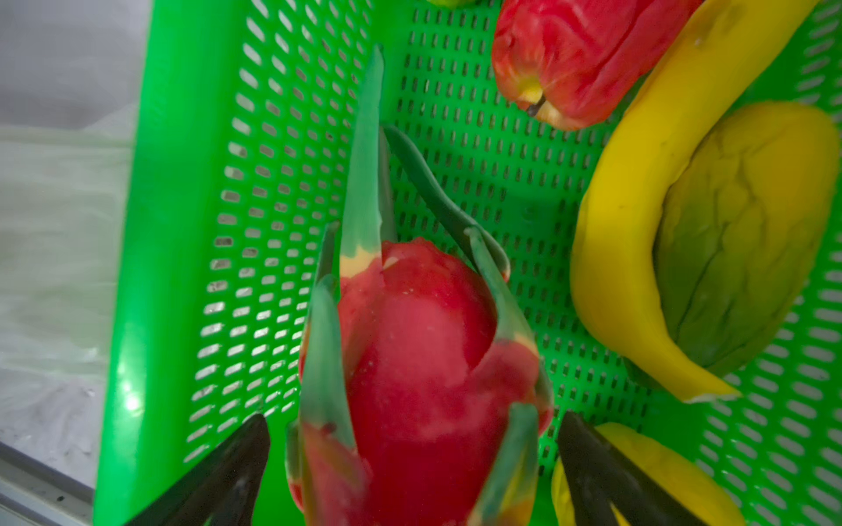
Input: Would panning the wrist camera slightly left bring the banana at pixel 735,35 nearer the image centre?
Output: No
Input: Plotting raw top-origin pixel (x, y) centers on a standard y-up chart, which point sits nearer the chart's bottom, the banana at pixel 735,35 or the green-yellow oblong fruit at pixel 747,205?
Output: The banana
